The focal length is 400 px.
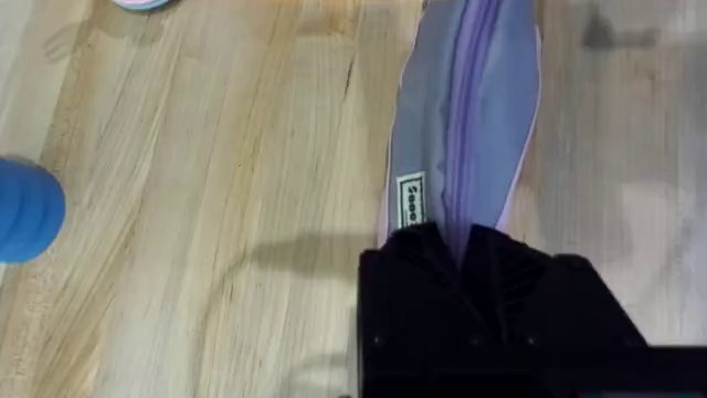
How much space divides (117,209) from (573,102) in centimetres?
33.7

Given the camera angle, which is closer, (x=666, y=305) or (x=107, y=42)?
(x=666, y=305)

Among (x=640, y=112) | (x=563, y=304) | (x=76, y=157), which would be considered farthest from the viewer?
(x=76, y=157)

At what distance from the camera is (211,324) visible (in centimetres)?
27.4

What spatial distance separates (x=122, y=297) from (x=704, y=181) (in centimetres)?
40.1

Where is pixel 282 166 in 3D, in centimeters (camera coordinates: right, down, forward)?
(-4.9, -2.7, 29.1)

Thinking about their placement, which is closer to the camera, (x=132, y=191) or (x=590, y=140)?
(x=590, y=140)

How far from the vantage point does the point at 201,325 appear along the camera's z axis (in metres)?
0.28

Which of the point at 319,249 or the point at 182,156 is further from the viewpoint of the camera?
the point at 182,156

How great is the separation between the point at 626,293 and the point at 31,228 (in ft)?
1.30

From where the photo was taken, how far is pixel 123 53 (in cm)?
32.2

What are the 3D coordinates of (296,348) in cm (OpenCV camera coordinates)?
(-3.6, 9.6, 26.6)

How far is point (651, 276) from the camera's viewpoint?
25.4 cm

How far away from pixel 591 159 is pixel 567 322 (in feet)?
0.67

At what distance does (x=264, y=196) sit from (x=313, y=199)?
0.04 meters

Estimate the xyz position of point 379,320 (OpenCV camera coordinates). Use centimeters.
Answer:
(0.8, 3.2, 10.9)

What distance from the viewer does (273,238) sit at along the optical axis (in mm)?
282

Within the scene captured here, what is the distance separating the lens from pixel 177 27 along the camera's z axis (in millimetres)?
322

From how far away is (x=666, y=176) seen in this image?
10.45 inches

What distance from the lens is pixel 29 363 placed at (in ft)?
0.92

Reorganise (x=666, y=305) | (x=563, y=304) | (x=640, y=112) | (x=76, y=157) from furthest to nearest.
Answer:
(x=76, y=157)
(x=640, y=112)
(x=666, y=305)
(x=563, y=304)

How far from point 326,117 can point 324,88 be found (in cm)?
2.3

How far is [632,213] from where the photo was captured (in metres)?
0.26
